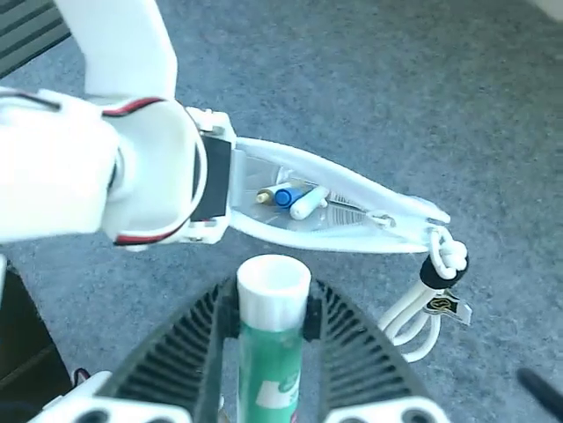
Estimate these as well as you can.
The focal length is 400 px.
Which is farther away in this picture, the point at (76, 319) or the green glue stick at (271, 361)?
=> the point at (76, 319)
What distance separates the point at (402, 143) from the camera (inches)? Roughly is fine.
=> about 16 inches
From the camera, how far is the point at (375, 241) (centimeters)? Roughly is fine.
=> about 18 centimeters
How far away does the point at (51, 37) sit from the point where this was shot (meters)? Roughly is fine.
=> about 0.53 meters
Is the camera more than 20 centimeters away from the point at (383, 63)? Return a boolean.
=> true
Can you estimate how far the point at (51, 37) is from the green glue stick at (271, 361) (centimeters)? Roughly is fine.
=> about 59 centimeters
